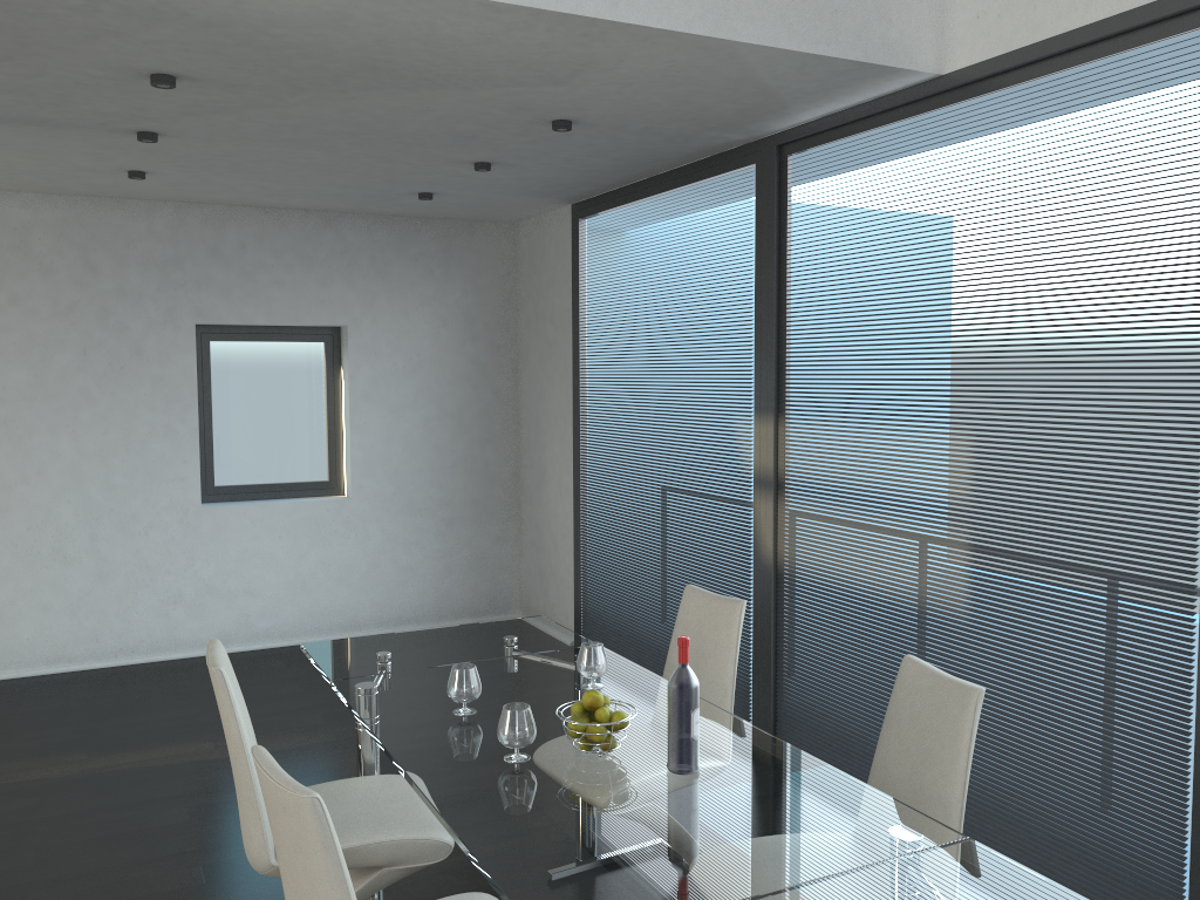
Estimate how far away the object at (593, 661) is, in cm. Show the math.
Endpoints: (584, 638), (584, 690)
Physical span ≈ 15.7 cm
Span in pixels = 690 − 638 = 52 px
Focal length ≈ 1040 px
Distance from the camera = focal length × physical span / span in pixels = 1040 × 15.7 / 52 = 314.0 cm
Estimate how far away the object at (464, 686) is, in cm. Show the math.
Endpoints: (464, 662), (464, 717)
Physical span ≈ 15.7 cm
Span in pixels = 717 − 662 = 55 px
Distance from the camera = focal length × physical span / span in pixels = 1040 × 15.7 / 55 = 296.9 cm
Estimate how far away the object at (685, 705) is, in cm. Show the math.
Endpoints: (683, 635), (683, 774)
Physical span ≈ 33.3 cm
Span in pixels = 774 − 635 = 139 px
Distance from the camera = focal length × physical span / span in pixels = 1040 × 33.3 / 139 = 249.2 cm
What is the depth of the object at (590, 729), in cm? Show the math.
Endpoints: (555, 713), (635, 712)
Physical span ≈ 20.3 cm
Span in pixels = √((635 − 555)² + (713 − 712)²) = 80 px
Distance from the camera = focal length × physical span / span in pixels = 1040 × 20.3 / 80 = 263.9 cm
